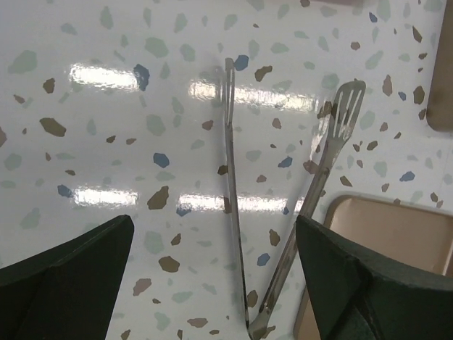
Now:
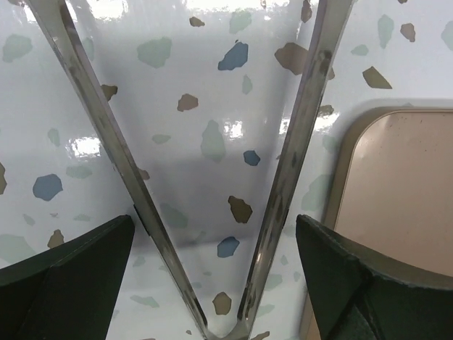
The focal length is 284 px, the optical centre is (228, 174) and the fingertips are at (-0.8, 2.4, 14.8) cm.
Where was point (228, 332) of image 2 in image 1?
[252, 320]
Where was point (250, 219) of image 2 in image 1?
[278, 244]
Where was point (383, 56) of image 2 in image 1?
[349, 172]
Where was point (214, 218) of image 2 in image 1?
[260, 240]
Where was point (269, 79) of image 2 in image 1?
[299, 174]
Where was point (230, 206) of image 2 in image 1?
[269, 234]
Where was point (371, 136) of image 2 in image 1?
[342, 208]
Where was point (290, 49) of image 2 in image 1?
[309, 163]
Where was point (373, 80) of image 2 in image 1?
[344, 182]
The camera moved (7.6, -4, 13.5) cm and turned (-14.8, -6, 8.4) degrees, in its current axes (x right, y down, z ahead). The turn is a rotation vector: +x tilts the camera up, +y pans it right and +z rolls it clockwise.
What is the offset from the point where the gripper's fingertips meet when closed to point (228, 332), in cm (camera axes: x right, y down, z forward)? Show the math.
In image 1: (252, 320)
Lens distortion: small
Without the rotation = (252, 320) rotated by (14.8, 6, -8.4) degrees = (293, 232)
Shift in y = 232 - 332 = -100 px
Pixels from centre = 232 - 174 = 58 px
Depth = (focal length * move down - pixels from centre * move ahead) / shift = (284 * (-4) - 58 * 13.5) / (-100) = (-1136 - 783) / (-100) = -1919 / (-100) = 19.2 cm
Right of the camera = (x - centre x) * depth / focal length = (228 - 228) * 19.2 / 284 = 0.0 cm
Down from the camera = (y - centre y) * depth / focal length = (332 - 174) * 19.2 / 284 = 10.7 cm
From the fingertips = (right, down, depth) - fingertips = (0.0, 10.7, 19.2) - (-0.8, 2.4, 14.8) = (0.8, 8.3, 4.4) cm
Between the fingers? no
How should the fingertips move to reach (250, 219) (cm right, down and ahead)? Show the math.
In image 1: (278, 244)
Lens distortion: small
Without the rotation = (278, 244) rotated by (14.8, 6, -8.4) degrees = (312, 160)
Shift in x = 312 - 250 = 62 px
Pixels from centre = 312 - 228 = 84 px
Depth = (focal length * move right - pixels from centre * move ahead) / shift = (284 * 7.6 - 84 * 13.5) / 62 = (2158.4 - 1134) / 62 = 1024.4 / 62 = 16.5 cm
Right of the camera = (x - centre x) * depth / focal length = (250 - 228) * 16.5 / 284 = 1.3 cm
Down from the camera = (y - centre y) * depth / focal length = (219 - 174) * 16.5 / 284 = 2.6 cm
From the fingertips = (right, down, depth) - fingertips = (1.3, 2.6, 16.5) - (-0.8, 2.4, 14.8) = (2.1, 0.2, 1.7) cm
Between the fingers? maybe
